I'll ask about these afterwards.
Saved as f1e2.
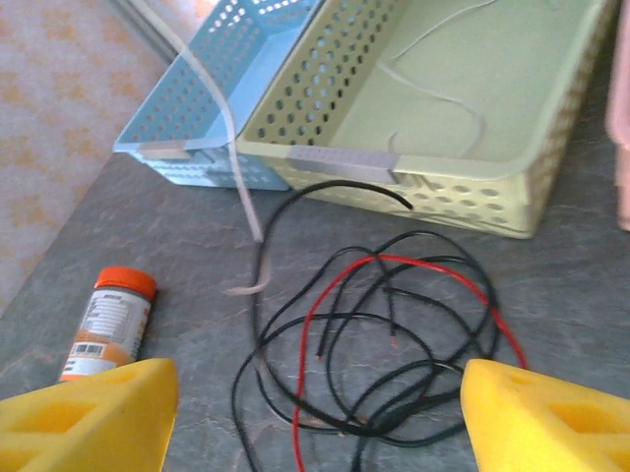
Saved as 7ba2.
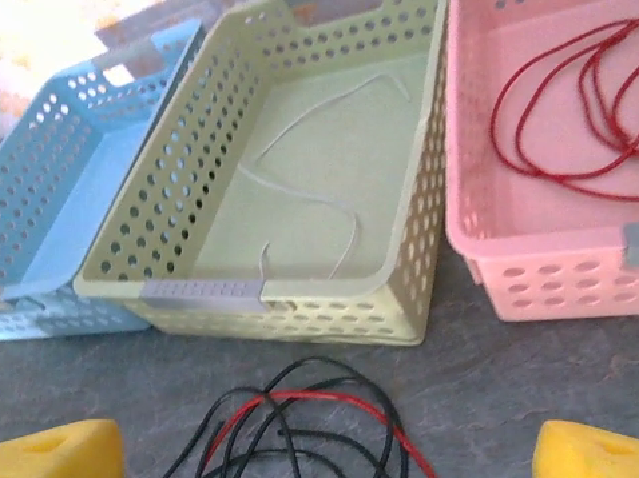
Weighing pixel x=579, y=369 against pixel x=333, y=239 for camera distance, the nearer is pixel x=579, y=369.
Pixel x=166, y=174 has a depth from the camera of 0.389 metres.
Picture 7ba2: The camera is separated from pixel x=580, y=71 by 0.352 metres.
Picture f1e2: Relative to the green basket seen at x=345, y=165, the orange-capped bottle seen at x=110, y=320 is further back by 0.105 metres.
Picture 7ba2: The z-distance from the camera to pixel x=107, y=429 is 0.088 metres.
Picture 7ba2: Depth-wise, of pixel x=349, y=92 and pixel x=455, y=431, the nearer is pixel x=455, y=431.
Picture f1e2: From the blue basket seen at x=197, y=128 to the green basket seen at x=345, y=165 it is 0.328 metres.
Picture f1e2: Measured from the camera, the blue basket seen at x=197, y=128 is 0.485 metres away.
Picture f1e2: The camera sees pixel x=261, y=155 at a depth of 0.266 metres.
